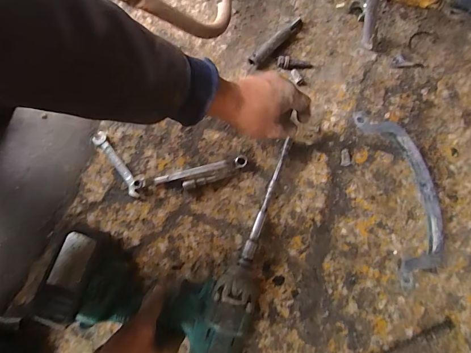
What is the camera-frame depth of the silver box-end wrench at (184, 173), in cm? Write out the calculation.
Edge pixels: (135, 187), (247, 160)
Real size across the line of sight ≈ 17.0 cm
Size in pixels = √((247 − 135)² + (187 − 160)²) = 115 px
Focal length ≈ 320 px
Distance from the camera = focal length × real size / size in pixels = 320 × 17.0 / 115 = 47.3 cm
